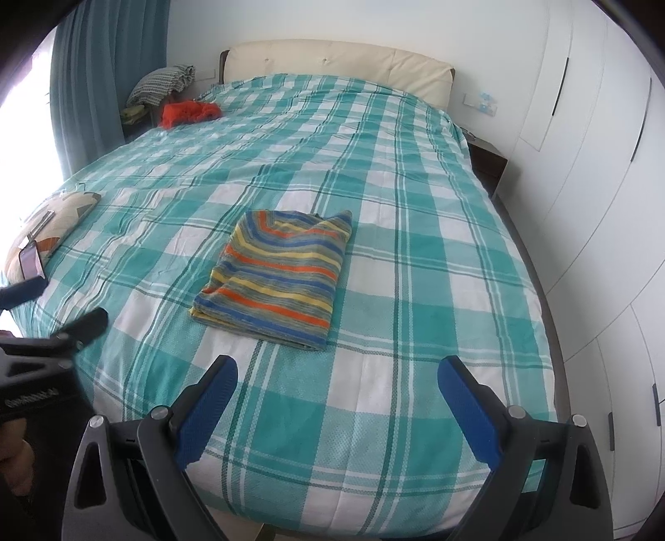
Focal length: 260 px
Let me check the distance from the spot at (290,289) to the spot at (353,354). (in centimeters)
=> 12.0cm
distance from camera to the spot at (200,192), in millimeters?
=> 524mm
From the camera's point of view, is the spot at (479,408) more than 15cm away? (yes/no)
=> no
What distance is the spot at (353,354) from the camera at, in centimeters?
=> 31.4cm
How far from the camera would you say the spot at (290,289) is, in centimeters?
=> 34.3cm
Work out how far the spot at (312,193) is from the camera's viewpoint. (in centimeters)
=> 53.6cm
